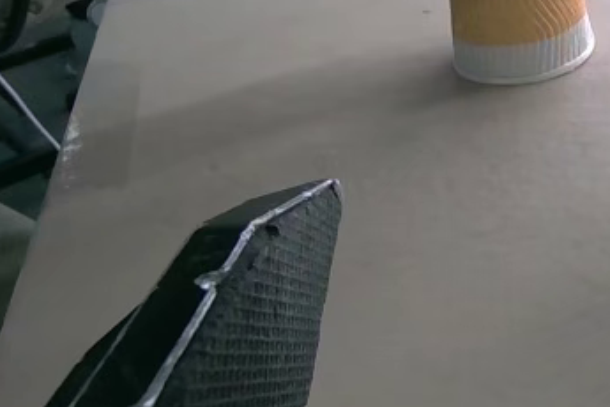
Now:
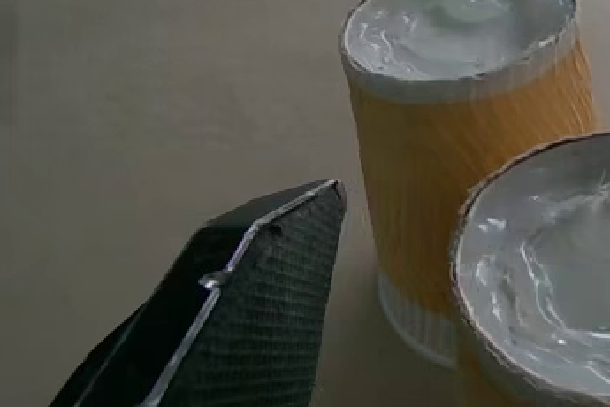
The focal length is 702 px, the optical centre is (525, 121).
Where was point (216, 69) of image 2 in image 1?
[311, 141]
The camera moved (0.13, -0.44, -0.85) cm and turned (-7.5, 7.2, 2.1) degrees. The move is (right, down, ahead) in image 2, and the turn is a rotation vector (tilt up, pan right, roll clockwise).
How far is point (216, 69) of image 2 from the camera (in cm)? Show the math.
Same point in image 1: (311, 141)
Lens distortion: small
Without the rotation = (311, 141) rotated by (7.5, -7.2, -2.1) degrees = (208, 57)
Shift in y = 57 - 69 = -12 px
Pixels from centre = 57 - 121 = -64 px
Depth = (focal length × move down - pixels from centre × move ahead) / shift = (702 × (-0.44) - (-64) × (-0.85)) / (-12) = (-308.88 - 54.4) / (-12) = -363.28 / (-12) = 30.3 cm
